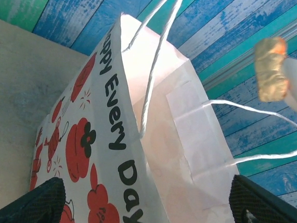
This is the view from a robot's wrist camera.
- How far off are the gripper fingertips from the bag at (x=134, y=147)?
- The gap is 3.6 centimetres.
